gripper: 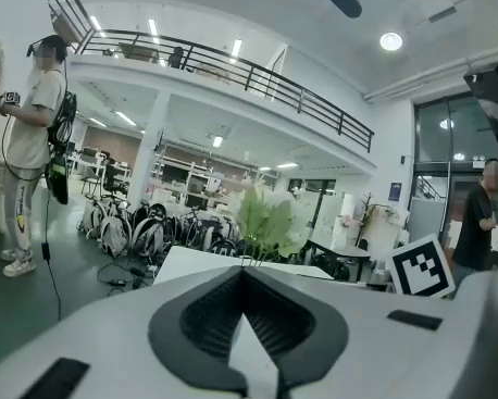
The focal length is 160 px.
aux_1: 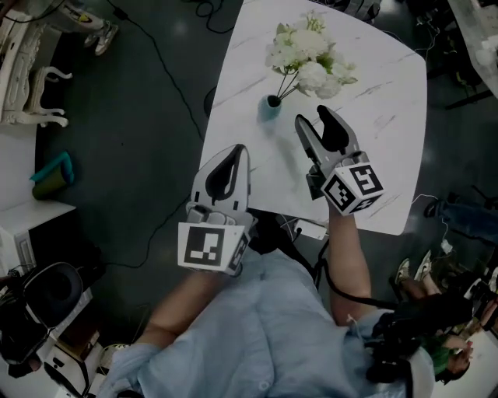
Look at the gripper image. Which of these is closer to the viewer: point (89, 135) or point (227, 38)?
Point (227, 38)
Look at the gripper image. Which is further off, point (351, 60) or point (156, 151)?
Point (351, 60)
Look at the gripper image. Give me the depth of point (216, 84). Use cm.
245 cm
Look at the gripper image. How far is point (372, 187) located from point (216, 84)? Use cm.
438 cm
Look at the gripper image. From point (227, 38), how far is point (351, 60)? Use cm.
368 cm
